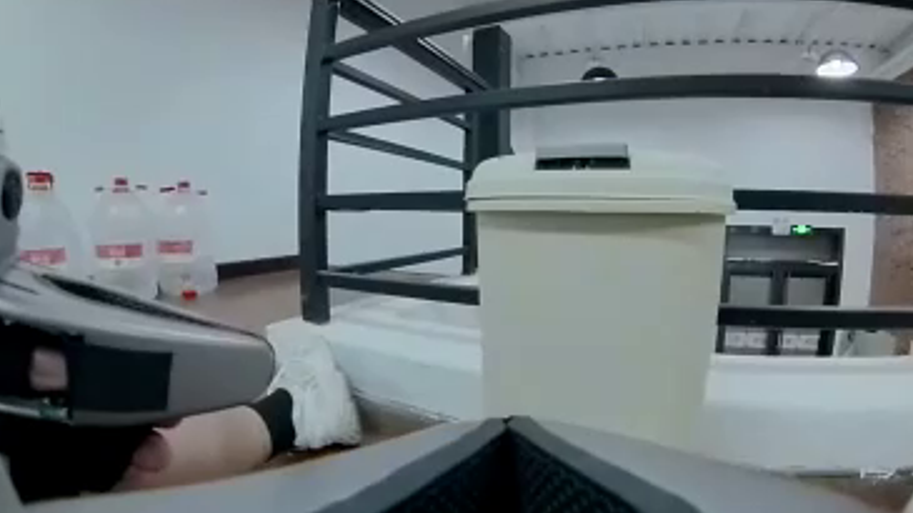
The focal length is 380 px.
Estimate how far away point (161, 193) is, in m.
1.38
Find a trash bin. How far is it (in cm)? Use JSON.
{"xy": [596, 238], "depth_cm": 25.2}
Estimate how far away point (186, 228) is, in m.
1.46
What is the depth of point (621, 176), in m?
0.24
